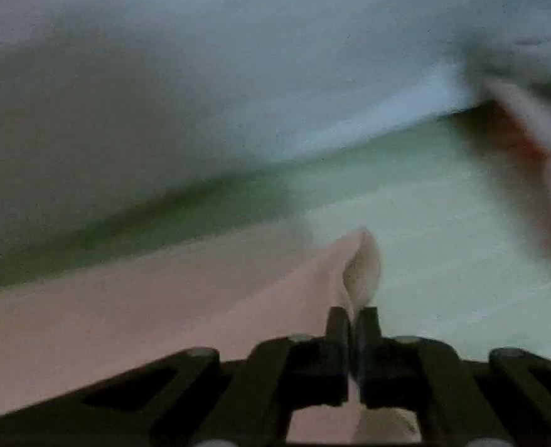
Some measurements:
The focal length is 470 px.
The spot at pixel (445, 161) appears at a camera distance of 0.408 m.
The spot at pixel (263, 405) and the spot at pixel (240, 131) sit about 0.318 m from each other.
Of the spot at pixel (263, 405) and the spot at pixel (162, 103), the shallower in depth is the spot at pixel (263, 405).
